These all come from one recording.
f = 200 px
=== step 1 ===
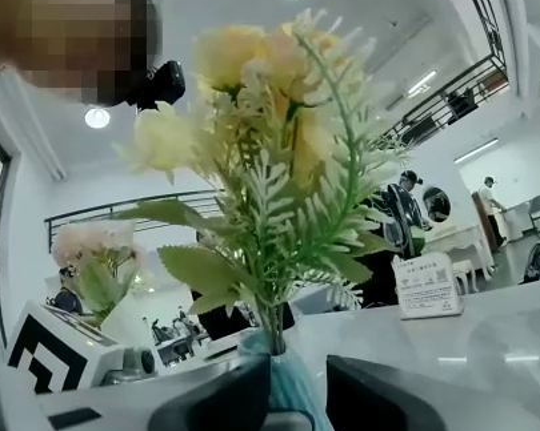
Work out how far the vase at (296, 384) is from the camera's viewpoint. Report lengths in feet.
0.3 ft
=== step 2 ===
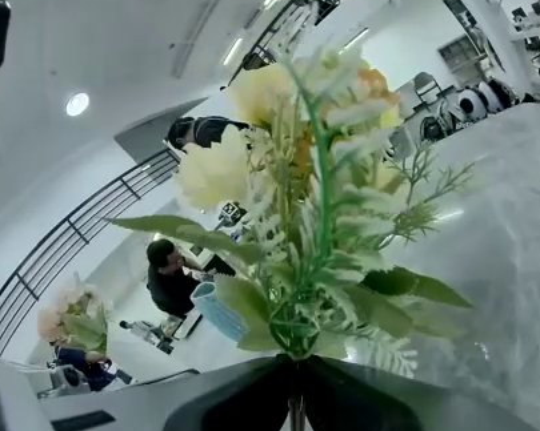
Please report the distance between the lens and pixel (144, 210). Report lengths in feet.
14.3 ft
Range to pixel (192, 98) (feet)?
21.5 ft
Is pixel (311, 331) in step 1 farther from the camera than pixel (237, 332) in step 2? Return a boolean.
true
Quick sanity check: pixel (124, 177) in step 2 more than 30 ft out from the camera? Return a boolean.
false
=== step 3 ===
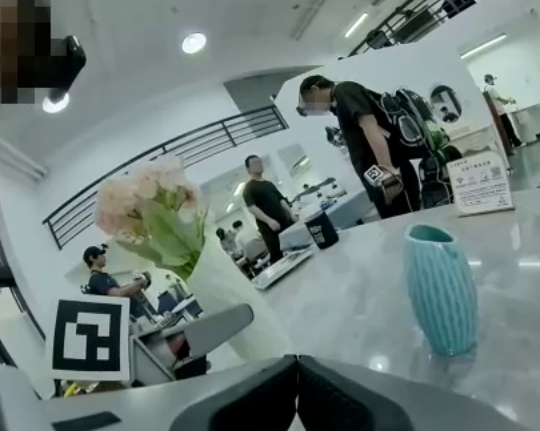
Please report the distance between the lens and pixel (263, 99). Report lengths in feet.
18.5 ft
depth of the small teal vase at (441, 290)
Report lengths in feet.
0.3 ft
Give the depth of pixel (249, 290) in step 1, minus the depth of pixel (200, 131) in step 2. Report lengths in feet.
-3.1 ft
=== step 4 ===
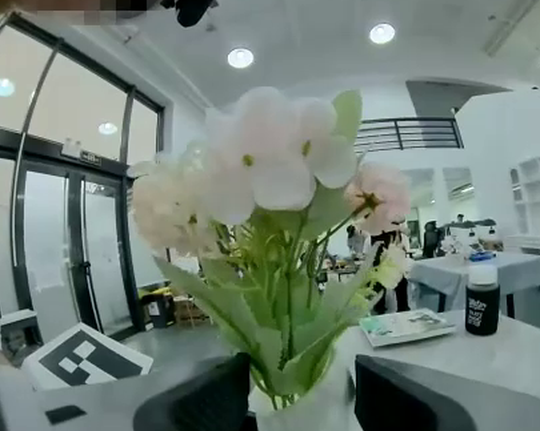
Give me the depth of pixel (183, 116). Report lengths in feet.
15.0 ft
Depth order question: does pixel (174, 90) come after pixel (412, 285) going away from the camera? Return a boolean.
true
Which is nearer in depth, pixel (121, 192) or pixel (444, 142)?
pixel (121, 192)
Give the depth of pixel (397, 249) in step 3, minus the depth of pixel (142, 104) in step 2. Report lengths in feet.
-16.5 ft
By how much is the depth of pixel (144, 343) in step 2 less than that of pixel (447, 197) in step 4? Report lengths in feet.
10.3 ft
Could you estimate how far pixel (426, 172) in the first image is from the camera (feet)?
9.0 ft
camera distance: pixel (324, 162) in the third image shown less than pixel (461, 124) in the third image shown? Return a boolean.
false
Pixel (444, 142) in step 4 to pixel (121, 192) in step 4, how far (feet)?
21.7 ft
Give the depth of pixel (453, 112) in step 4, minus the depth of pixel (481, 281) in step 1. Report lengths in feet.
6.9 ft
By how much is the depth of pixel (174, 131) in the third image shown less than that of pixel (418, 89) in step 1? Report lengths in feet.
3.3 ft
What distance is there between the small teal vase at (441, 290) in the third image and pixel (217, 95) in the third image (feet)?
20.5 ft
